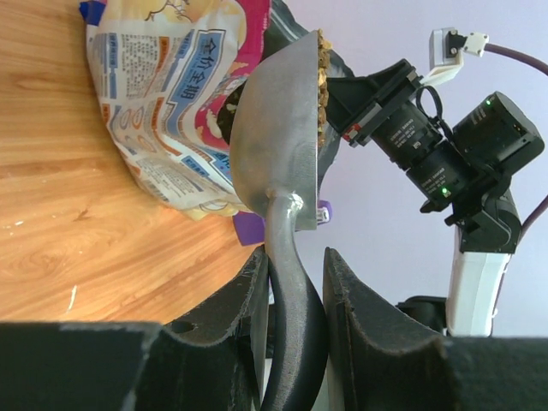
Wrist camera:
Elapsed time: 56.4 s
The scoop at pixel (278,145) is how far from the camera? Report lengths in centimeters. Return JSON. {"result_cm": 15.8}
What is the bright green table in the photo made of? The table isn't green; it's a light brown wood color.
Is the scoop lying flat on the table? No, it is held up by the gripper's fingers.
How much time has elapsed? 56.4 seconds
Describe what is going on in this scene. A gripper with black fingers holds a metal scoop in front of an open, printed bag on a wooden surface. Another robot arm with black and white parts reaches in from the right, close to the bag. The background on the right is a plain pale surface.
